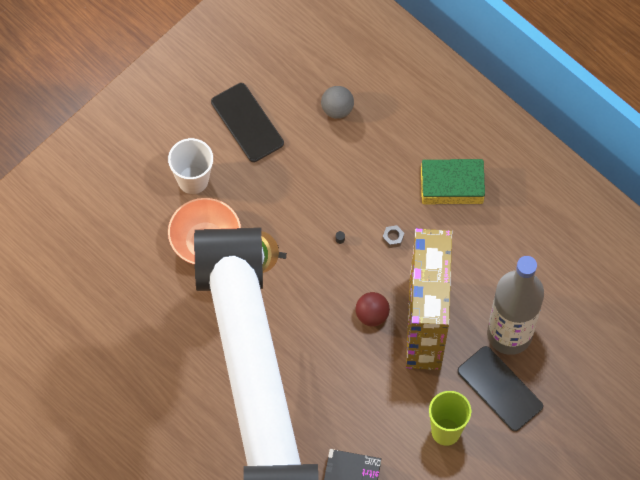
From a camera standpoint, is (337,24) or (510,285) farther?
(337,24)

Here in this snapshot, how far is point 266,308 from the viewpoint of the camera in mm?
3637

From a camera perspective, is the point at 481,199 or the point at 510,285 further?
the point at 481,199

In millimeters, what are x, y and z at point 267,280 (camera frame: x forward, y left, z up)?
(3657, 88, -68)

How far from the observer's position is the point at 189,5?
4.610m

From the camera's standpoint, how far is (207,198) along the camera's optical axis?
366.7cm

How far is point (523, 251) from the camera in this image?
3.680m

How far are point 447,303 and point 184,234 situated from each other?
514 mm

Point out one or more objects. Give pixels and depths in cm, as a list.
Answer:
- phone [247, 122]: 376.1 cm
- bottle [516, 308]: 342.9 cm

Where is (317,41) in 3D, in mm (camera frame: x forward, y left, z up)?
(3832, 4, 348)

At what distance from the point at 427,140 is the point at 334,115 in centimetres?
16.7

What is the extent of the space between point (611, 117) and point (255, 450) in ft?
3.404

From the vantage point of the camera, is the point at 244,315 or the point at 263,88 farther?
the point at 263,88

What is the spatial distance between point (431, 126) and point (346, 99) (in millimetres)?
158

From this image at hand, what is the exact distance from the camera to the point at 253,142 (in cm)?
374.6

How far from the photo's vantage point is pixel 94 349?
142.02 inches

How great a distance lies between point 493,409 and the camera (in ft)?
11.694

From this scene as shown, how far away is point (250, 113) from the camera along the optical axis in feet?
12.360
